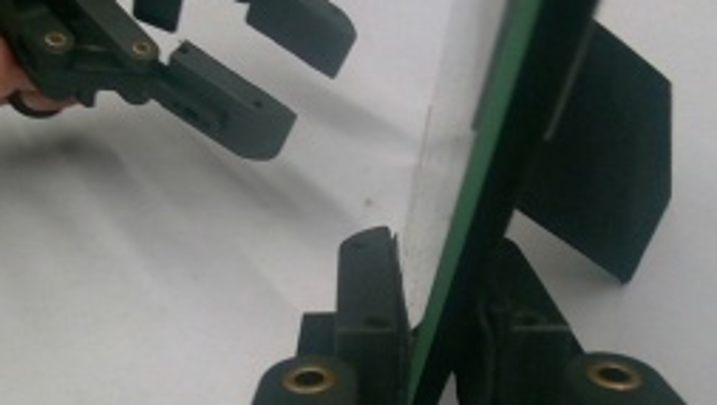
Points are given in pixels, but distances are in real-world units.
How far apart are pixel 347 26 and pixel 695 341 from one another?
153 millimetres

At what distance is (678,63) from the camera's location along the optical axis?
0.286 meters

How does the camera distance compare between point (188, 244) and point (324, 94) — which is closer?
point (188, 244)

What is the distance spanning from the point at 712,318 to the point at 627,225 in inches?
1.47

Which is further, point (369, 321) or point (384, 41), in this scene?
point (384, 41)

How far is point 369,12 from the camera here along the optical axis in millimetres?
360

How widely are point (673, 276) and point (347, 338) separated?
0.160m

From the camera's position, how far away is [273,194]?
0.249 metres

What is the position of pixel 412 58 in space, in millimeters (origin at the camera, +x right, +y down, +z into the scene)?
(27, -73, 316)

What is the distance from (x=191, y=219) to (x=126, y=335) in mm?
56

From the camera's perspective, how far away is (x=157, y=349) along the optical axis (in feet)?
0.650

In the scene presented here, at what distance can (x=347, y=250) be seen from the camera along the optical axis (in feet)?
0.313

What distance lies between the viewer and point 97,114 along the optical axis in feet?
1.013

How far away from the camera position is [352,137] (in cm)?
27.2

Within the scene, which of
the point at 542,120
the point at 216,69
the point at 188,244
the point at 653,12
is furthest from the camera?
the point at 653,12

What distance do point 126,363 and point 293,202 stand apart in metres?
0.086

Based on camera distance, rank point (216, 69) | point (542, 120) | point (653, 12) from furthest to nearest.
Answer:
point (653, 12) > point (216, 69) > point (542, 120)

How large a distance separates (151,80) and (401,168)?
0.106 meters

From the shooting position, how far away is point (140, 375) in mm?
191

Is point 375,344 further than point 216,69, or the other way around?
point 216,69

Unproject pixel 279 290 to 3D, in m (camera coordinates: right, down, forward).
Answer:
(-0.027, 0.030, 0.211)

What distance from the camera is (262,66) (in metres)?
0.326

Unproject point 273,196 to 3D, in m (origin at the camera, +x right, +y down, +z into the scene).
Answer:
(-0.034, -0.002, 0.248)
